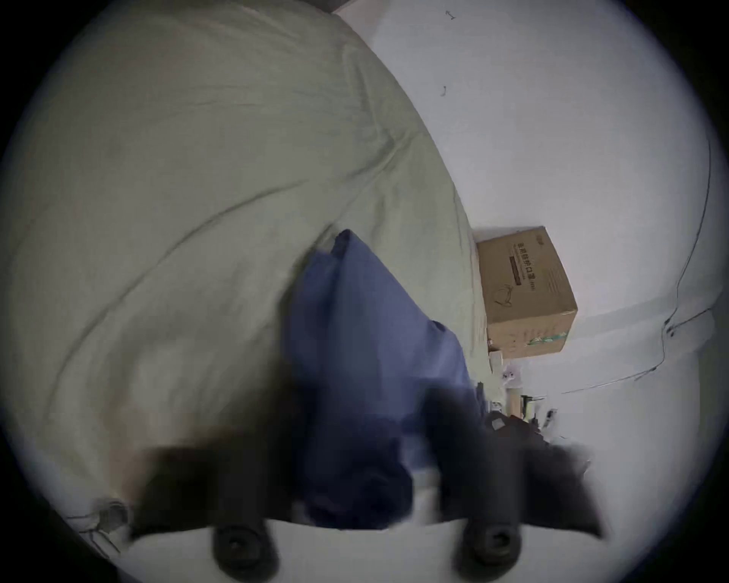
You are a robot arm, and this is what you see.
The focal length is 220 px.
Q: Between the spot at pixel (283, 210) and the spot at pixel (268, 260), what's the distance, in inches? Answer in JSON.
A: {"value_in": 1.2}
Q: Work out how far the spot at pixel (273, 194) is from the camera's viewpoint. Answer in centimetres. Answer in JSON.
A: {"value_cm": 10.0}
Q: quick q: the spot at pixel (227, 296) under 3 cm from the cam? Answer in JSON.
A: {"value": false}
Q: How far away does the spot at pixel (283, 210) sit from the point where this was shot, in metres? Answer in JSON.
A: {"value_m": 0.104}
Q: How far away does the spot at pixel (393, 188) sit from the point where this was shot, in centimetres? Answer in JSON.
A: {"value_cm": 24.1}
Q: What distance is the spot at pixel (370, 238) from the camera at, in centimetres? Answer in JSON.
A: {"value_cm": 17.3}
